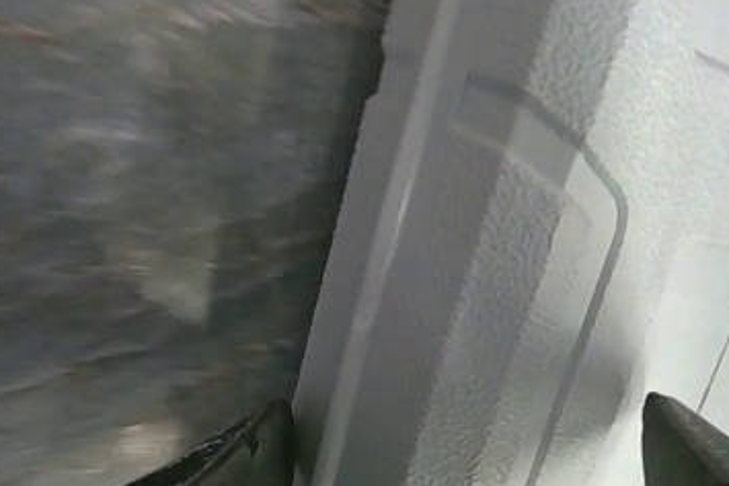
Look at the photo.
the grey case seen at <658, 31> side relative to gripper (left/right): right
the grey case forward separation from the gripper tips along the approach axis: 2.4 cm
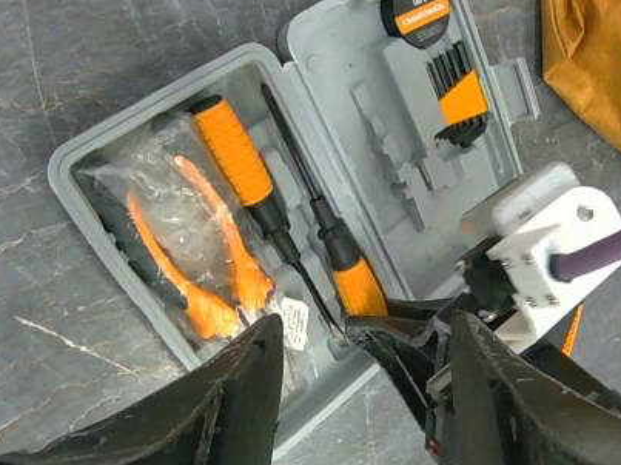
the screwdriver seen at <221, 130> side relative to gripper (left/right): left
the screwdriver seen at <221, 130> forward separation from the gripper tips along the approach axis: 14.9 cm
